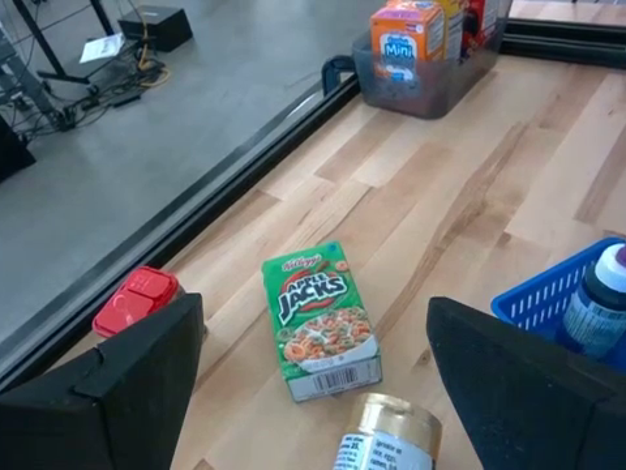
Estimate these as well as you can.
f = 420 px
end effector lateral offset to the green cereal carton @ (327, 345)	Right: 2.8 cm
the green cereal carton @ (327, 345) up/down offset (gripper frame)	Down: 13.1 cm
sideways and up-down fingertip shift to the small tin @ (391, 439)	Right: 5.8 cm; down: 14.4 cm
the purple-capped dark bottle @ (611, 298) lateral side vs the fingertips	Right
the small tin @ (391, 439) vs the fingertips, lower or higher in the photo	Lower
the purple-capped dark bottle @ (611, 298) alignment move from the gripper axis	Right: 19.3 cm; down: 6.6 cm
